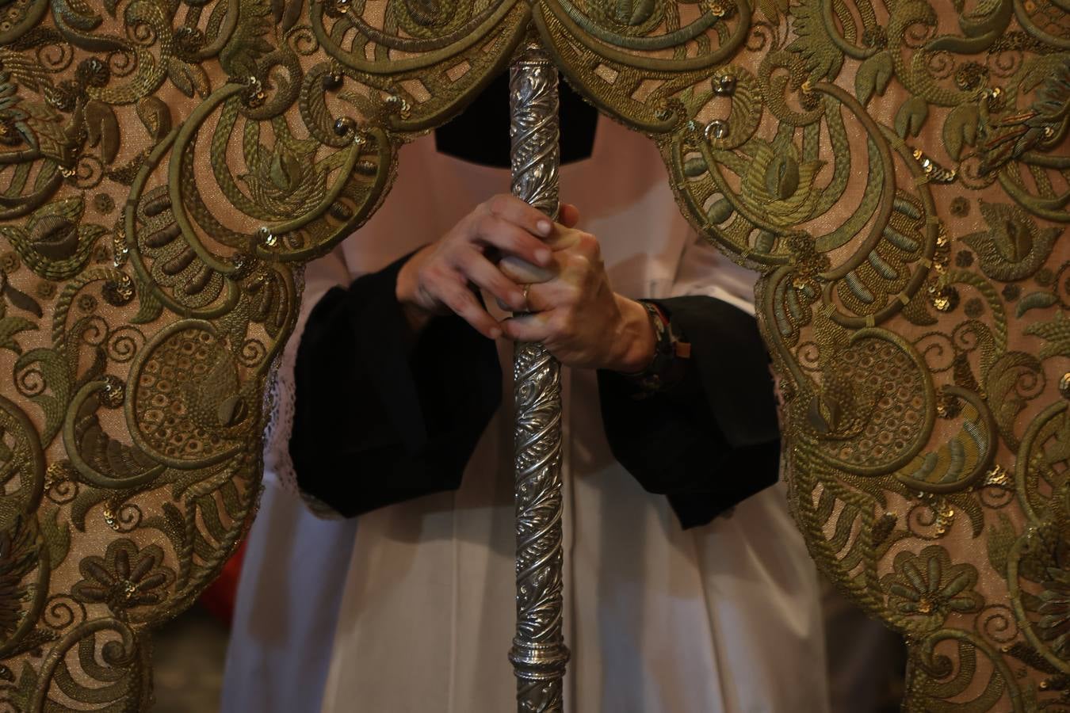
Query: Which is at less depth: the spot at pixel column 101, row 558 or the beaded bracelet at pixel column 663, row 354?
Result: Pretty sure it's the spot at pixel column 101, row 558.
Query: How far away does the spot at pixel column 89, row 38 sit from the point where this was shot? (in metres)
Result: About 0.968 m.
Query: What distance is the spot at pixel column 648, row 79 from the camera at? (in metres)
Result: That's 0.979 m.
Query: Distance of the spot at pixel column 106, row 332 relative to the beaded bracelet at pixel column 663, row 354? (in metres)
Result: ~0.391 m
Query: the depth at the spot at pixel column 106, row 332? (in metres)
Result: Close to 0.976 m.
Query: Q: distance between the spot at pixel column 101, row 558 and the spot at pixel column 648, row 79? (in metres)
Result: They're about 0.457 m apart.
